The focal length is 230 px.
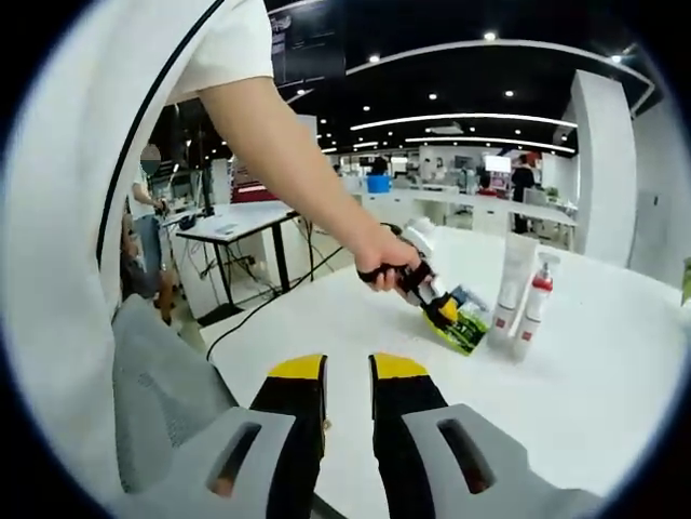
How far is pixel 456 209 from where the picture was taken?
4.641 m

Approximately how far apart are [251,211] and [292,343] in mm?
429

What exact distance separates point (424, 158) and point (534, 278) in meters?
5.662

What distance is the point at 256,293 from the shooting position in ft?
6.589

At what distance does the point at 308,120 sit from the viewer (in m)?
4.376

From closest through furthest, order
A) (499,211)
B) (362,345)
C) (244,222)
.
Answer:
(362,345)
(244,222)
(499,211)

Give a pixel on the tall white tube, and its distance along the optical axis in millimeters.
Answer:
[512,291], 282 millimeters

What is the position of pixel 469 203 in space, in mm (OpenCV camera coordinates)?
(1351, -578, 2245)

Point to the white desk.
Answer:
(561,411)

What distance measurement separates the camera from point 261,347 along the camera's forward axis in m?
0.360

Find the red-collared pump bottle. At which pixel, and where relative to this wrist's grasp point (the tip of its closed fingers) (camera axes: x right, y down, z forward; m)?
(534,303), offset (0.262, 0.014, 0.118)

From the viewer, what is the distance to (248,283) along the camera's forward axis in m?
2.160

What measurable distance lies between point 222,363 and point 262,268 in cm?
188.2

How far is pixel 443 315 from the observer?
35.0 cm

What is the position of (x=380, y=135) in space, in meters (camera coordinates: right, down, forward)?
(0.798, -2.910, 4.970)

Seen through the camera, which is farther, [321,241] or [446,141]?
[446,141]

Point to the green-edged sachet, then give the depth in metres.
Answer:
(463, 324), 0.353 metres

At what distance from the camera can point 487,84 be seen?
2436mm

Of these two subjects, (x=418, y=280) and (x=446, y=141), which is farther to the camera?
(x=446, y=141)

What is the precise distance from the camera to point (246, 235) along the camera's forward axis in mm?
466

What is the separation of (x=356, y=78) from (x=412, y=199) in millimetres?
2353
